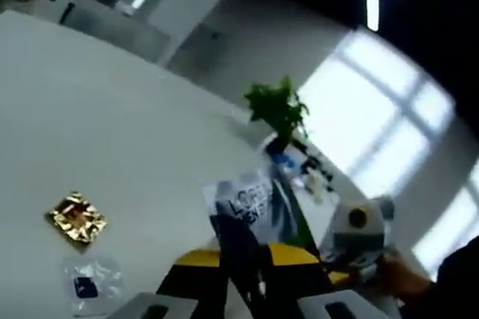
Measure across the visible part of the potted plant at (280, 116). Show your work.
Real size ≈ 32.1 cm
Edges: (265, 85), (291, 138)
Size in the image = √((291 - 265)² + (138 - 85)²) = 59 px
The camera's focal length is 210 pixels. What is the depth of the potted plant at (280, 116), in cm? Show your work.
Distance = focal length × real size / size in the image = 210 × 32.1 / 59 = 114.3 cm
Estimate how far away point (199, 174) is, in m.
0.464
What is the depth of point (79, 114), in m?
0.308
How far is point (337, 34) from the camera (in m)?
2.213
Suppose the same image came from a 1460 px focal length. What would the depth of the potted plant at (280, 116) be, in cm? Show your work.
Distance = focal length × real size / size in the image = 1460 × 32.1 / 59 = 794.3 cm
